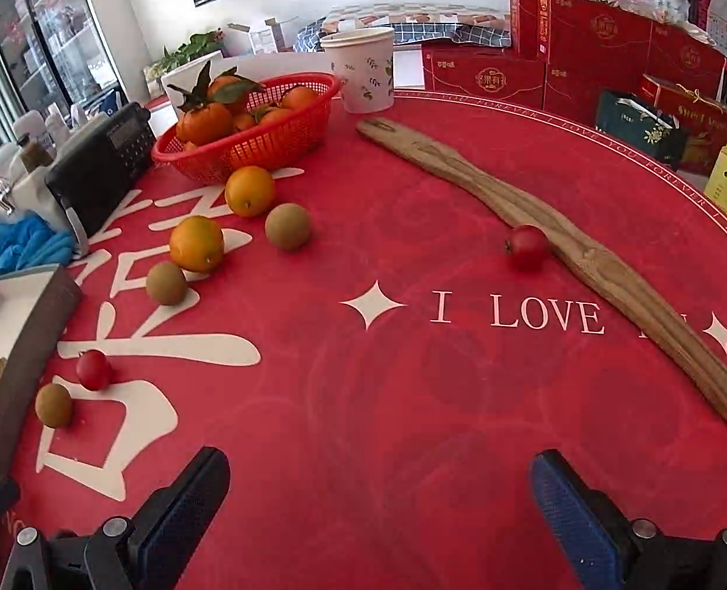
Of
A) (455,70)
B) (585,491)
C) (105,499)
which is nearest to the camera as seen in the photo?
(585,491)

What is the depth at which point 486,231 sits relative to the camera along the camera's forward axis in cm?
18.8

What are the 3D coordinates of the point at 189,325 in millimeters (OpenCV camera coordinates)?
(-94, 14, 180)

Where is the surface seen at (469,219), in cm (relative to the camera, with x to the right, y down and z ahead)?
(5.9, -4.4, 19.7)

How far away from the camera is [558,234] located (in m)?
0.168

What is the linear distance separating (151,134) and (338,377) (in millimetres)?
400

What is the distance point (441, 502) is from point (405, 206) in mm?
162

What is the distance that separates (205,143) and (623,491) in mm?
335

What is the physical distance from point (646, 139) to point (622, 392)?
1.067 meters

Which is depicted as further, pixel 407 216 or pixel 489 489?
pixel 407 216

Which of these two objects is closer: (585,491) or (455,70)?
(585,491)

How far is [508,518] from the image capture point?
0.097 m

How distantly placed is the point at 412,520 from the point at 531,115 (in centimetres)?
34.7

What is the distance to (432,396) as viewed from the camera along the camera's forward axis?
0.434ft

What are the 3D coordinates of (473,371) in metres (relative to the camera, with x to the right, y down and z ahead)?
(0.044, 0.030, 0.136)

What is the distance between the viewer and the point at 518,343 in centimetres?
14.1

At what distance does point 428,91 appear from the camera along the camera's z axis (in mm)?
354

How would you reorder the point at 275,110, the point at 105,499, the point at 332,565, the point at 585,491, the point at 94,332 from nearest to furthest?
the point at 585,491, the point at 332,565, the point at 105,499, the point at 94,332, the point at 275,110

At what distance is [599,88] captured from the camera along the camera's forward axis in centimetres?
91.5

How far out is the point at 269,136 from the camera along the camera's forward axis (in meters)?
0.232

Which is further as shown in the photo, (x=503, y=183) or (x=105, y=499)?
(x=503, y=183)

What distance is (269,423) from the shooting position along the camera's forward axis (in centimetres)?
13.6
